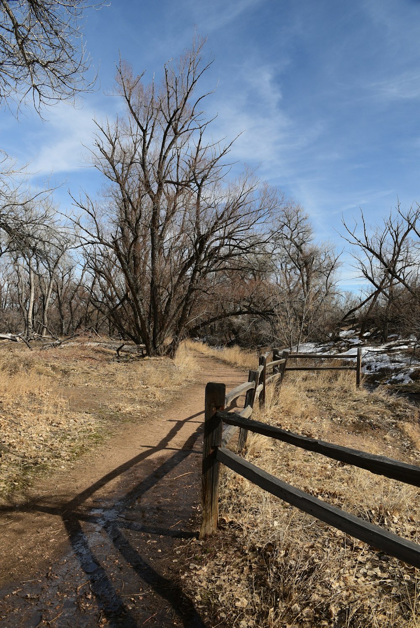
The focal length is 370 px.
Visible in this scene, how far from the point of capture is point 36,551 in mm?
3572

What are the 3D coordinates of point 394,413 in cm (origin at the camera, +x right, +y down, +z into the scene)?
(500, 271, 1009)

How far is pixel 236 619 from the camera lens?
107 inches

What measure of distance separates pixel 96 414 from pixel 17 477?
3208 millimetres

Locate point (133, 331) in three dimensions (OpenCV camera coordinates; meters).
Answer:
(-4.16, 0.95, 20.16)

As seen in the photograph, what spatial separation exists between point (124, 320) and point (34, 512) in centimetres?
1612

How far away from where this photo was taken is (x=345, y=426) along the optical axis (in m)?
9.18

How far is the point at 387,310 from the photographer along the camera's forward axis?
1997cm

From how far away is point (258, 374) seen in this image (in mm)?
7234

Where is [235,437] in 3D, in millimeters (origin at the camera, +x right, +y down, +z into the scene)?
(505, 2450, 7387)

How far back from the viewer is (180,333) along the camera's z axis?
18047 mm

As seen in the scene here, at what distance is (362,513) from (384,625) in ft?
5.77

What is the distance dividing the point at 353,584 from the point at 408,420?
7848 millimetres

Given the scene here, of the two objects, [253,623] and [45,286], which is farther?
[45,286]

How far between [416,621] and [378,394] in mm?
9697

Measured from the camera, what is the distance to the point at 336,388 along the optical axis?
12.1m

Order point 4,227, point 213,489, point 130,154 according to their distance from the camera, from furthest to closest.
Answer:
point 130,154 → point 4,227 → point 213,489

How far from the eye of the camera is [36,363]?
1221 cm

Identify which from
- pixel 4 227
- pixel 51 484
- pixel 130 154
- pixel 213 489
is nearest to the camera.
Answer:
pixel 213 489

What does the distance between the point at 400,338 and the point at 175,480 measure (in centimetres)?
1628

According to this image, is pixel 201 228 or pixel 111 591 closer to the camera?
pixel 111 591

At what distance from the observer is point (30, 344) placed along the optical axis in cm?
1950

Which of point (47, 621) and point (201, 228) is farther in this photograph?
point (201, 228)
